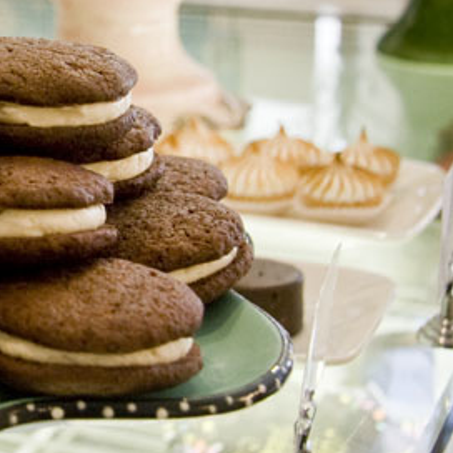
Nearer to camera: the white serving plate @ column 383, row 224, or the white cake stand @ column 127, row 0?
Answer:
The white serving plate is the nearer one.
